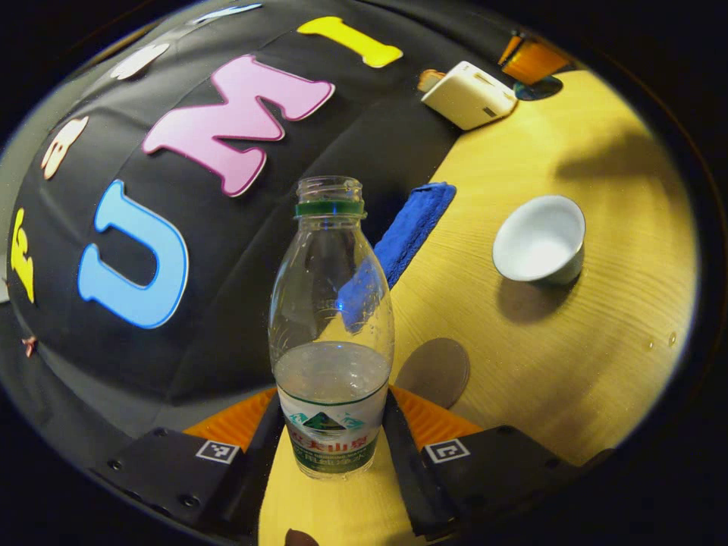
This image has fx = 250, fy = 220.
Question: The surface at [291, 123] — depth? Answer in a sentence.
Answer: From the viewpoint of this photo, the surface at [291, 123] is 36.2cm away.

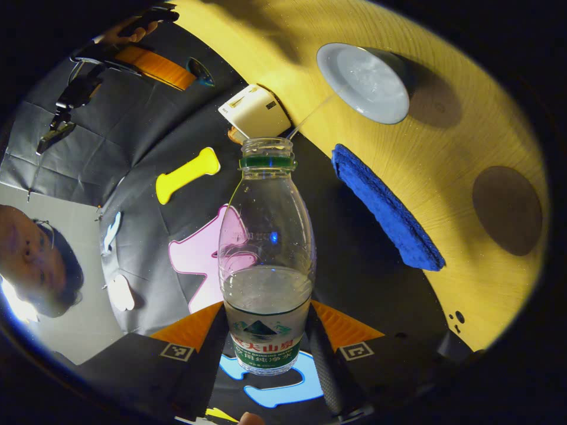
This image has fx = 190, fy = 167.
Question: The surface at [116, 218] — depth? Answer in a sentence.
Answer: From the viewpoint of this photo, the surface at [116, 218] is 70.3cm away.

